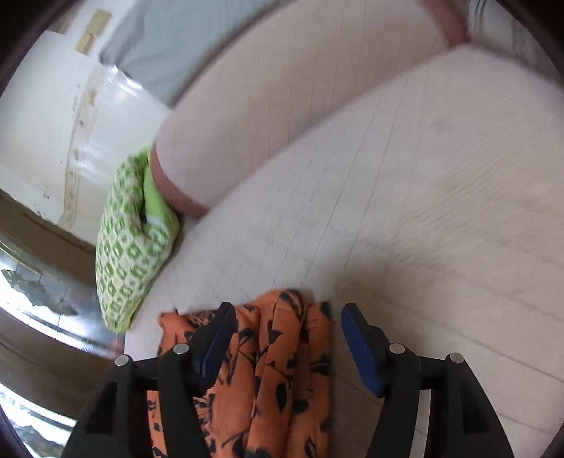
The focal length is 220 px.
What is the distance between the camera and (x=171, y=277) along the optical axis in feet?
1.45

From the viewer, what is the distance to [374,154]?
0.20 meters

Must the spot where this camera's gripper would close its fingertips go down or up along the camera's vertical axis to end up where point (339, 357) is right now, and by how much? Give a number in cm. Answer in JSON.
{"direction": "down", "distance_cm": 4.6}

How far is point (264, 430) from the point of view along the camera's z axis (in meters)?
0.10

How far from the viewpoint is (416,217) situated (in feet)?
0.47

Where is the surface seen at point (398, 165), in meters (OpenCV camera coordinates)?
(0.105, -0.076, 0.171)

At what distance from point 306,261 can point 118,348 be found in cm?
121.7

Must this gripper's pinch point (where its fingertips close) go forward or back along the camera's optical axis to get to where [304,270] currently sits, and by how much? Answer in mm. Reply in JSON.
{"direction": "forward", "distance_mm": 72}

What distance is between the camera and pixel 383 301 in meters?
0.14

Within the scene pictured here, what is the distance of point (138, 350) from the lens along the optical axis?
45.7cm

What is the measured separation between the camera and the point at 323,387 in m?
0.12

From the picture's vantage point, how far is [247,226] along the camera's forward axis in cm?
30.4

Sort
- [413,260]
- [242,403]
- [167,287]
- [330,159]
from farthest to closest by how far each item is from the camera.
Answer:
[167,287] > [330,159] > [413,260] > [242,403]

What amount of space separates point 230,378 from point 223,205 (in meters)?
0.33

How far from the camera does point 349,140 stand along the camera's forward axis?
0.23 metres

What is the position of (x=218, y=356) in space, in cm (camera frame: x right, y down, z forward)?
(-2.9, 4.7, 8.2)

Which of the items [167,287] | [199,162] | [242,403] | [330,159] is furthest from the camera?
[167,287]

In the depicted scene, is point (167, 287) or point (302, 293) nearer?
point (302, 293)

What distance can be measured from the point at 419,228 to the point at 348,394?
13.3 cm

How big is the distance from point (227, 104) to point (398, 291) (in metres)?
0.37

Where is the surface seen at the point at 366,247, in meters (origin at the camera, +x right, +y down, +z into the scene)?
(0.065, 0.000, 0.167)

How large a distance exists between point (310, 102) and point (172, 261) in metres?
0.45

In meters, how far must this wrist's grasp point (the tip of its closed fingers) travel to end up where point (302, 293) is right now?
0.06

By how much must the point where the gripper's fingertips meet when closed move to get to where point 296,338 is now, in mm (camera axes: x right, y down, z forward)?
(6, 26, 10)

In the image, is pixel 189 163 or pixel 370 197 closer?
pixel 370 197

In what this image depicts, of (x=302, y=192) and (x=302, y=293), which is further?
(x=302, y=192)

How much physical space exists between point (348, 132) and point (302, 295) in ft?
0.67
